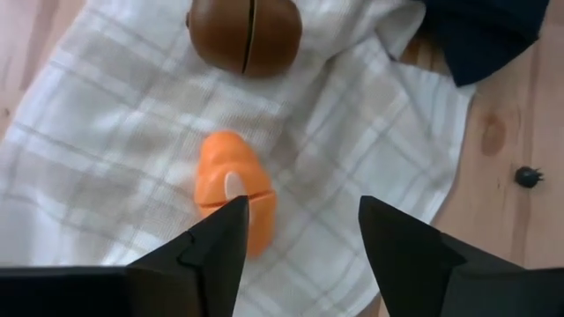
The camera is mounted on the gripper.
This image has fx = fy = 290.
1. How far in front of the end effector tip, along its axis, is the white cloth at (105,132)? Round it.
7cm.
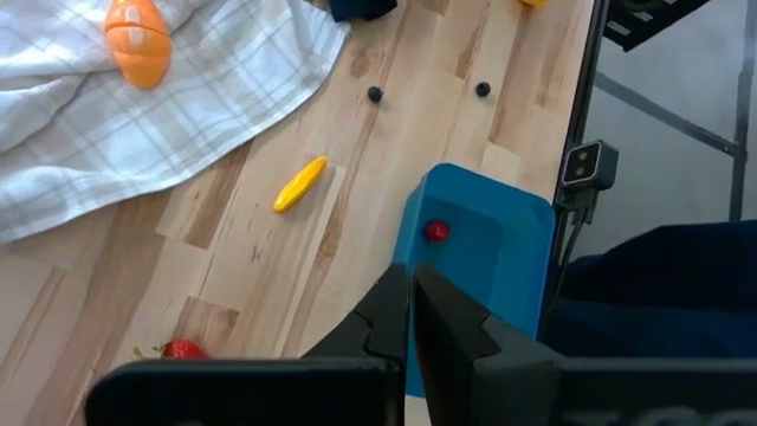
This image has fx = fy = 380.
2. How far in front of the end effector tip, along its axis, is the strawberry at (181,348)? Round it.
15cm.
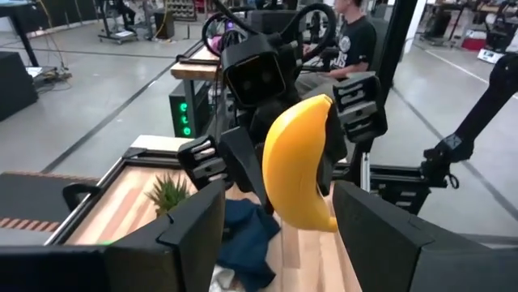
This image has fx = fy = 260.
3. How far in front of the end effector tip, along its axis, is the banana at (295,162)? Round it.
3cm.
